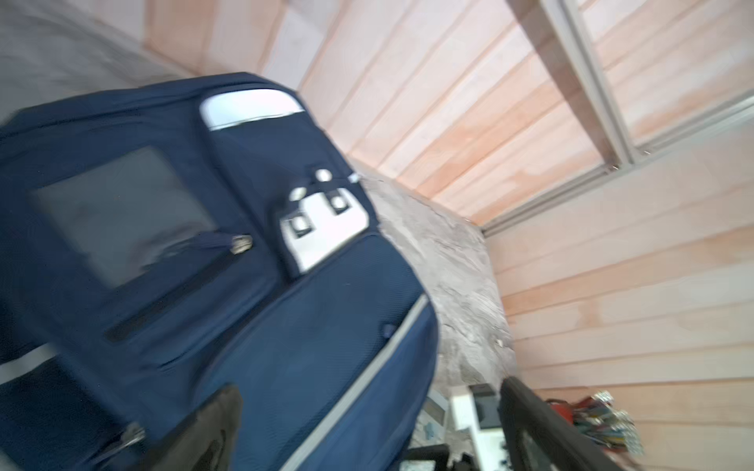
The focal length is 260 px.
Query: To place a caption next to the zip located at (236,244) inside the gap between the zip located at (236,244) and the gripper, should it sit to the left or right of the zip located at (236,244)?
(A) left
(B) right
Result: B
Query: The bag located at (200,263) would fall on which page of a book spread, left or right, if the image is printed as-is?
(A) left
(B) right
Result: A
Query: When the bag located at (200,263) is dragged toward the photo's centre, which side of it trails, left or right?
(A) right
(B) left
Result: B
